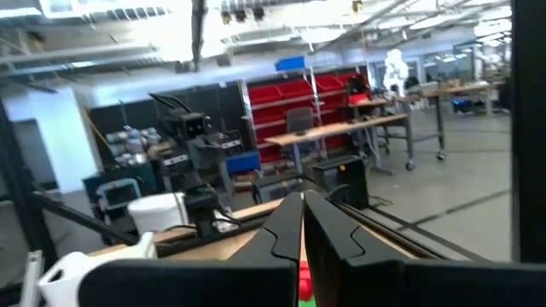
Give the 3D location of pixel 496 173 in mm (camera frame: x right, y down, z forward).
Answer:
(2309, 196, 2834)

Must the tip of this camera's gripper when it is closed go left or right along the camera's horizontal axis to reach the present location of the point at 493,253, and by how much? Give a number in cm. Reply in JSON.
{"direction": "right", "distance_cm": 134.1}

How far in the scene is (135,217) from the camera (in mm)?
2037

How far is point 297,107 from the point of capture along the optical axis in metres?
4.269

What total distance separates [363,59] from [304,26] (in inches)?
45.47

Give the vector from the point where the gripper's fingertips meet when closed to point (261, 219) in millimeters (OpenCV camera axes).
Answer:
(-47, 164, 666)

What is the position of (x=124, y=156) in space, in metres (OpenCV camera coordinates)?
(-1.410, 0.018, 2.577)

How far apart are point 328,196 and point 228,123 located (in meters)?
3.490

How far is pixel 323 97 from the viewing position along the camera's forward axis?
4310mm

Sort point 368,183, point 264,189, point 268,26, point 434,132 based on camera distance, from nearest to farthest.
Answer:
1. point 264,189
2. point 368,183
3. point 434,132
4. point 268,26

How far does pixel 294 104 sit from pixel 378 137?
1.367 m

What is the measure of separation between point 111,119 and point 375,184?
3.425 m

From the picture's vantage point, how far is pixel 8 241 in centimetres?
302.4

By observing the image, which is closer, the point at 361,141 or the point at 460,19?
the point at 361,141

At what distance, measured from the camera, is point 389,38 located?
184.03 inches

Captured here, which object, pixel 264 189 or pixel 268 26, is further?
pixel 268 26

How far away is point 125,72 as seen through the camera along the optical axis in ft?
14.314

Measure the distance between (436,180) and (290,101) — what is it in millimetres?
2254

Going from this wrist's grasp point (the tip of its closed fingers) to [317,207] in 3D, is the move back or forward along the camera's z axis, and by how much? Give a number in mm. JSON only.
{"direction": "back", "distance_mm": 20}

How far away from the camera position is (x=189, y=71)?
4.501 meters

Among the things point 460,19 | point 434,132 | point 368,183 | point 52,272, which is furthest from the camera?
point 460,19

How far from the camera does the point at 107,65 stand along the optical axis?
431.0cm

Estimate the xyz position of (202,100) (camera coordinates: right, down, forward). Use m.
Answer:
(-1.068, -0.811, 4.108)

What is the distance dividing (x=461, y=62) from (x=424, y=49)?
2.220 ft

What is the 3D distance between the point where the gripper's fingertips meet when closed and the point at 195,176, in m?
0.580

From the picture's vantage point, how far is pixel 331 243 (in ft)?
0.215

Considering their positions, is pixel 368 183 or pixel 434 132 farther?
pixel 434 132
